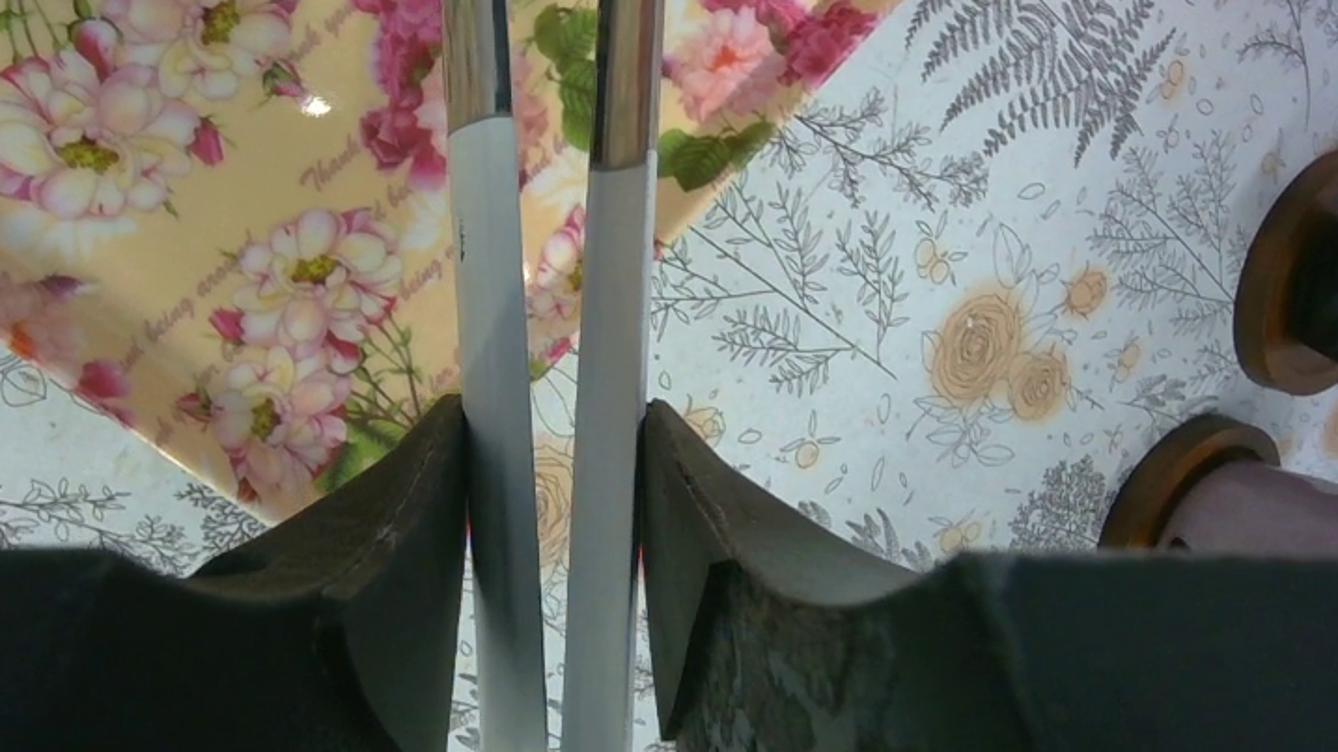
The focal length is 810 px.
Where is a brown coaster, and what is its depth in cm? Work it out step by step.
Position in the image: (1213, 441)
Edge pixels: (1101, 530), (1254, 427)
Span in pixels = sqrt((1254 - 1101)^2 + (530 - 427)^2) = 184 px
True span: about 8.4 cm
Depth = focal length * true span / span in pixels = 810 * 8.4 / 184 = 37.0 cm
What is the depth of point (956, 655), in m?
0.037
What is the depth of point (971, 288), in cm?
27.7
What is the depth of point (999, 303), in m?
0.285
